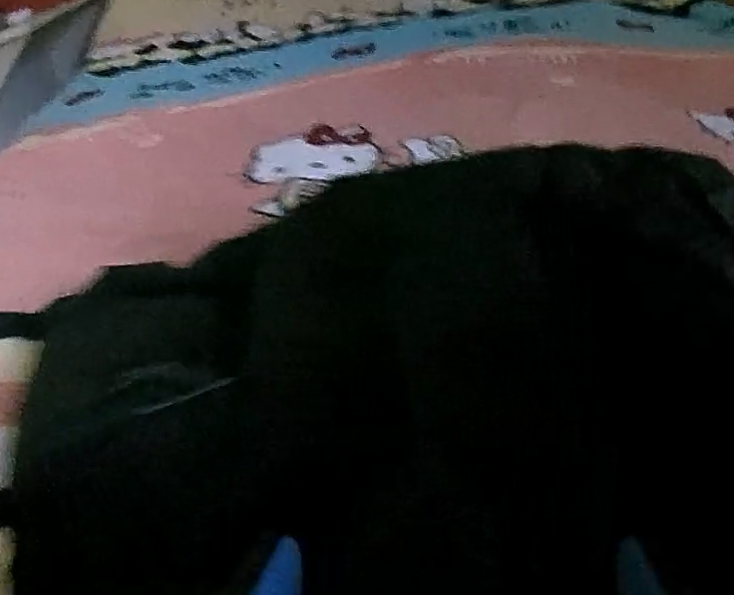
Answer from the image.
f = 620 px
Taking depth into account, what's the distance between the pink cartoon-cat bedspread at 570,106 and the spot at 231,120?
Answer:
approximately 417 millimeters
Camera-to-spot at 367,3 range?
Answer:
approximately 1258 millimeters
Distance of the spot at 483,53 from the lens?
Answer:
approximately 904 millimeters
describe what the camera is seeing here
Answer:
a large dark, cloth-like item takes up most of the view, lying on a colorful printed fabric. two bluish gripper tips poke in at the bottom edge, and the picture is pretty dim and blurry.
What's the distance from my viewpoint to the pink cartoon-cat bedspread at 570,106?
Answer:
approximately 698 millimeters
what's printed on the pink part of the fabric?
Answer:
a white cartoon cat with a red bow
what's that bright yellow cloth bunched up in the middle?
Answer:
the big cloth-like item there is actually black or very dark, not bright yellow.
